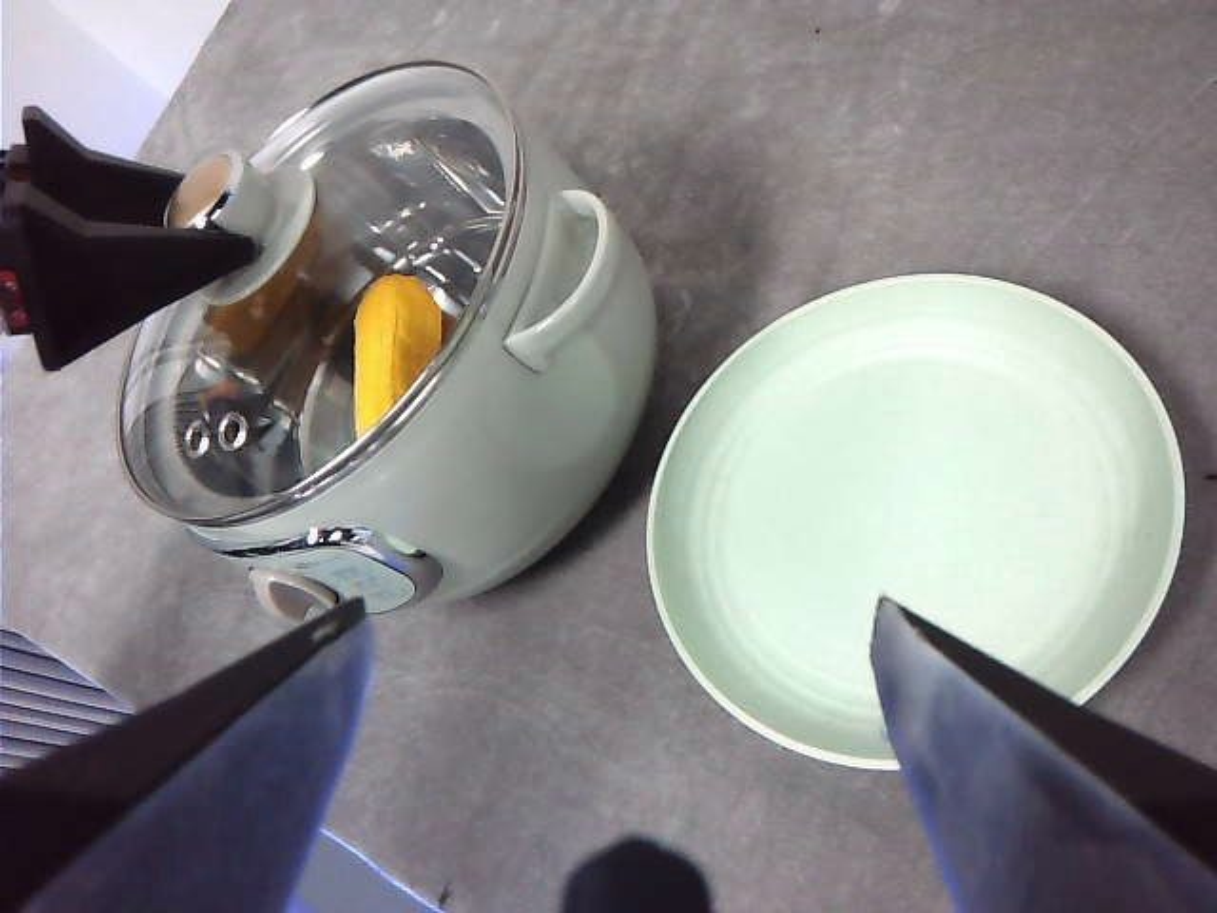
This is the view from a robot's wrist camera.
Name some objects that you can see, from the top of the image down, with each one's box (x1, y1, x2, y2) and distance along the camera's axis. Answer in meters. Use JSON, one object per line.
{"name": "yellow banana", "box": [354, 274, 443, 436], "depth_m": 0.433}
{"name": "light green plate", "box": [648, 276, 1185, 768], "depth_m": 0.338}

